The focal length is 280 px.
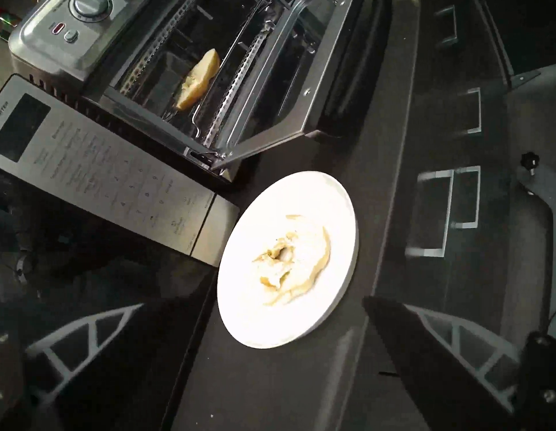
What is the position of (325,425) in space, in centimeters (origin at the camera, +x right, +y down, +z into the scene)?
(3.4, 15.0, 18.1)

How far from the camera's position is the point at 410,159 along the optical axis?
0.258 m

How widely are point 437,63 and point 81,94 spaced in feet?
1.431

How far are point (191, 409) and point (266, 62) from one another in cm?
48.3

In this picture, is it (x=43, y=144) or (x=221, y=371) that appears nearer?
(x=43, y=144)

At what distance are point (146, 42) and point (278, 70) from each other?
207mm

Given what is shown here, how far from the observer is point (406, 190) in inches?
9.82

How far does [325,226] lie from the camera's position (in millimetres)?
260

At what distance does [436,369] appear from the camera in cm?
6.8

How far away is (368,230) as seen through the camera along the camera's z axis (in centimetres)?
23.4

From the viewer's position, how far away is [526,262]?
29.50 inches

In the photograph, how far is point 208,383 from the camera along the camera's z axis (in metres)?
0.288

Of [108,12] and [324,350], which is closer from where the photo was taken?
[324,350]

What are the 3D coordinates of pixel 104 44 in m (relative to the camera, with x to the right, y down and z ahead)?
(-0.196, -0.196, 0.285)

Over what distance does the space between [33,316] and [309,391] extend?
252 mm

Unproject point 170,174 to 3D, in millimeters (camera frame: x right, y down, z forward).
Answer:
(-121, -47, 313)

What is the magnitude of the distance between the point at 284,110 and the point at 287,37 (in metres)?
0.128

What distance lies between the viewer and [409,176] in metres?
0.255

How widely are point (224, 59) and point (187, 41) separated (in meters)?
0.057

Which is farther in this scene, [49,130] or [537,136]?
[537,136]

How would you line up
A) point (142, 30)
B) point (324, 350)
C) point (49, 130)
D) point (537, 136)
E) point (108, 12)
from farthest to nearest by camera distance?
point (537, 136), point (142, 30), point (108, 12), point (49, 130), point (324, 350)

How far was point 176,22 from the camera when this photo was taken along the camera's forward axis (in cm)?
36.0

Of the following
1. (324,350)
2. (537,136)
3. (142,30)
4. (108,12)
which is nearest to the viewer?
(324,350)
